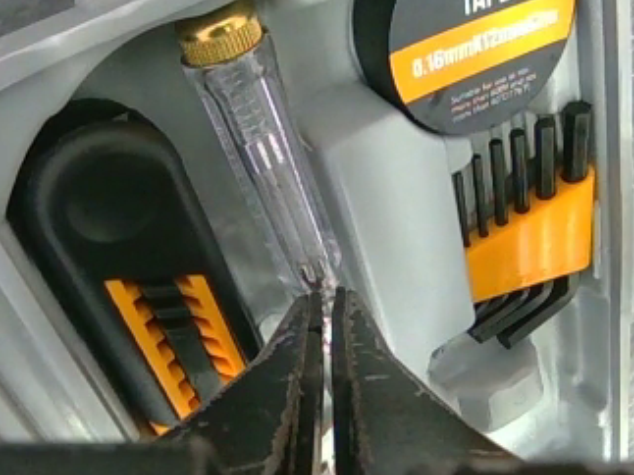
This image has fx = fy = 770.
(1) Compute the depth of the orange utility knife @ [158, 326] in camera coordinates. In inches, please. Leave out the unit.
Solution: 5
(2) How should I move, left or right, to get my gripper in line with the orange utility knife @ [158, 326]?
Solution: left
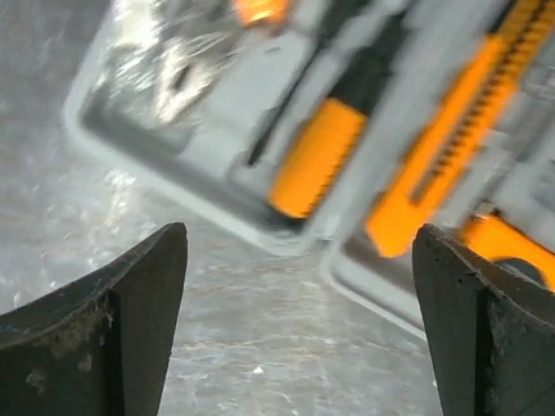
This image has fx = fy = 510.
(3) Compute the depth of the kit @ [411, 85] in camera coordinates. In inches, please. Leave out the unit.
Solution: 8
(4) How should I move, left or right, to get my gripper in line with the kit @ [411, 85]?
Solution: right
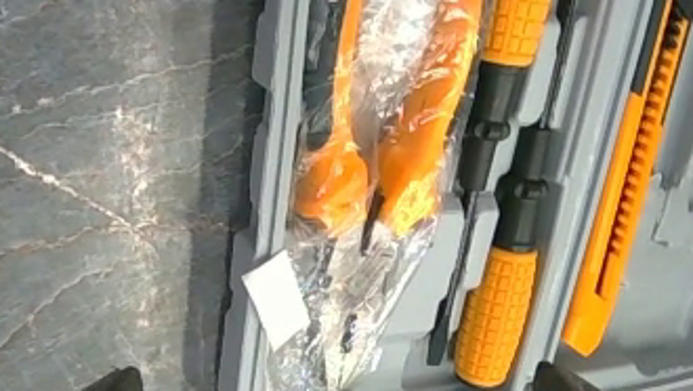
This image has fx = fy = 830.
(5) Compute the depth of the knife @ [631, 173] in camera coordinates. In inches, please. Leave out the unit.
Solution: 12
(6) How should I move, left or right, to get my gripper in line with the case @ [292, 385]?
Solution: left
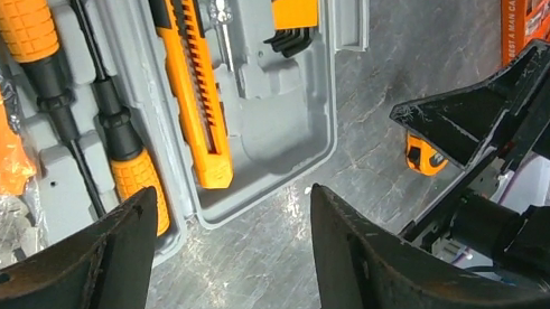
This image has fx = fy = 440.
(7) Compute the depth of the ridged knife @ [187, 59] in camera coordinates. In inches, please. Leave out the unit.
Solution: 9
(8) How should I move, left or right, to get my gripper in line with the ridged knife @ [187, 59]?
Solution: left
